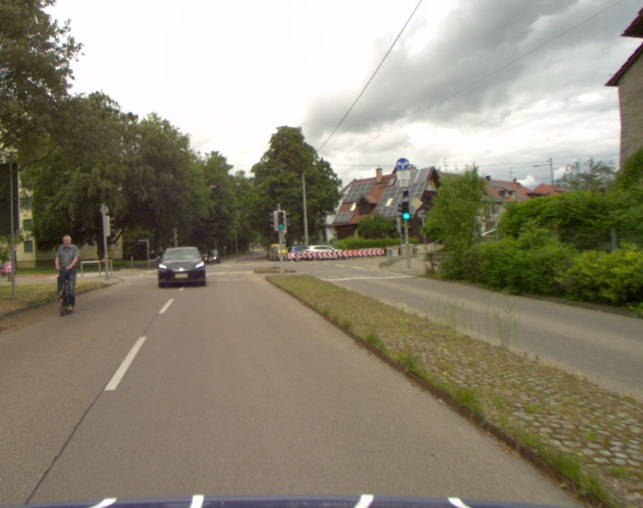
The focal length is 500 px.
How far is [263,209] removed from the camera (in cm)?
6769

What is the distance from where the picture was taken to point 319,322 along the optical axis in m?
10.5

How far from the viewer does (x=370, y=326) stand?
9.36 metres

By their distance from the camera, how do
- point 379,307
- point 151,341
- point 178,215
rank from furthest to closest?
point 178,215 → point 379,307 → point 151,341

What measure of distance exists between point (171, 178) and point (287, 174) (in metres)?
22.2

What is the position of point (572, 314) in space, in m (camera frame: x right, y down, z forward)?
(4.94, 1.25, 12.04)

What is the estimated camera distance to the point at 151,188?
4549 cm

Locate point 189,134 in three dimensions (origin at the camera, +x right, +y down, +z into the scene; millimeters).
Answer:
(-14092, -12579, 50419)

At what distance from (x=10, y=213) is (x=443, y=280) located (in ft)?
47.8

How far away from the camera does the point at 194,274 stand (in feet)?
57.9

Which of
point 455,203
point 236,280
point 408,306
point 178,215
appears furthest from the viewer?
point 178,215

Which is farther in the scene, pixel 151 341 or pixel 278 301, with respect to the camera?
pixel 278 301

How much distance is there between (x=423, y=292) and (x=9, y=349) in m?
12.0

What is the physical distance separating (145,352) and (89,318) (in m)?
4.34

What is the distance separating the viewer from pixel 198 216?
2279 inches

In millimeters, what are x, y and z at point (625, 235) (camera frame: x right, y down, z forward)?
(8088, -541, 16576)

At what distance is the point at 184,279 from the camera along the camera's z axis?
685 inches

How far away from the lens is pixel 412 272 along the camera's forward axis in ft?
79.1

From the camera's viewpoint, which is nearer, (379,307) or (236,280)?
(379,307)

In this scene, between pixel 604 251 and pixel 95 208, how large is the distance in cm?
3906

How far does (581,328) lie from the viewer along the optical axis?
10.3 meters

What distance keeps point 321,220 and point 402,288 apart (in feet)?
191
